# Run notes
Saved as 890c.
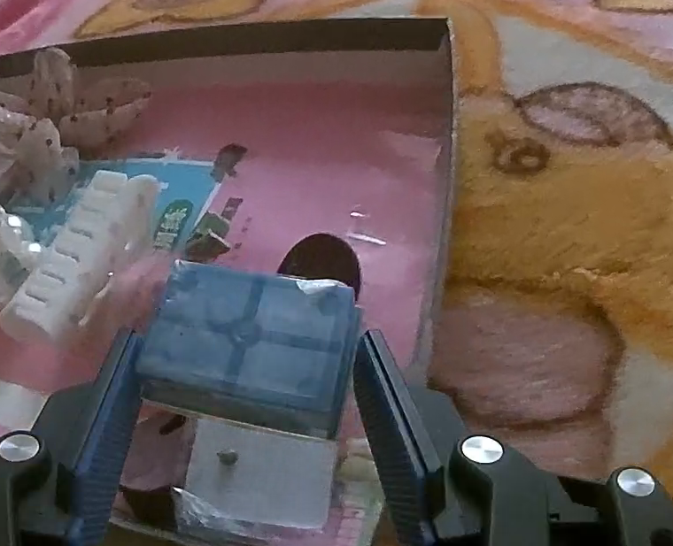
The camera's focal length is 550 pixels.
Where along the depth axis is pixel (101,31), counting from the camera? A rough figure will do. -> I'd say 35 cm.
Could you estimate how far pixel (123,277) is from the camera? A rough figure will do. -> The depth is 17 cm.
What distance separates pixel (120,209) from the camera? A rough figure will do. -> Roughly 18 cm.
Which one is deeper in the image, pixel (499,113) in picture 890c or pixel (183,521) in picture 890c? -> I think pixel (499,113) in picture 890c.
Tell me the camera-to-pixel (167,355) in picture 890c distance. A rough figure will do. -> 10 cm.
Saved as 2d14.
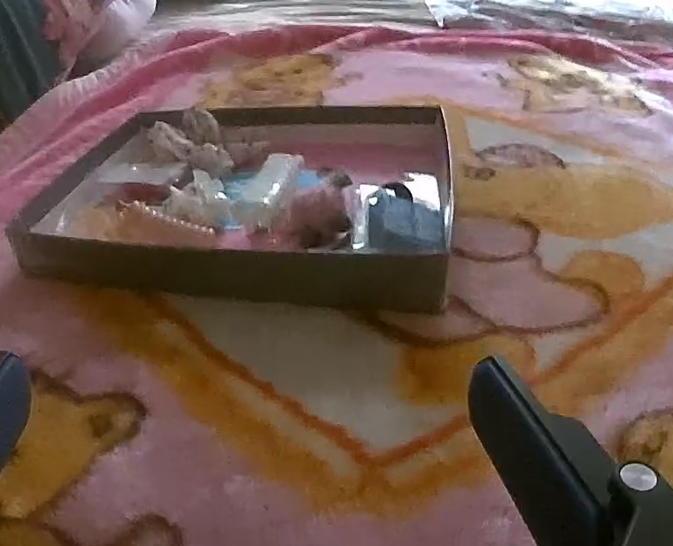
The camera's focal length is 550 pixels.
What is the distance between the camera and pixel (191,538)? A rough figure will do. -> 19 cm, roughly.
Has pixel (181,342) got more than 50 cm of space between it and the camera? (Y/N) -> N
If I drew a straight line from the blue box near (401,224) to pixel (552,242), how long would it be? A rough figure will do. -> I get 13 cm.
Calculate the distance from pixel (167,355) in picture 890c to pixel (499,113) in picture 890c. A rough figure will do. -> Around 20 cm, point to point.
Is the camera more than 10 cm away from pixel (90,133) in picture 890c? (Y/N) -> Y
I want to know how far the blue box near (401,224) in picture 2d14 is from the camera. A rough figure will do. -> I'd estimate 30 cm.
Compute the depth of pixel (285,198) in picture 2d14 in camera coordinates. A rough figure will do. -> About 36 cm from the camera.
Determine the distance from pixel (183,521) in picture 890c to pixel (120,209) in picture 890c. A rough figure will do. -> I get 11 cm.
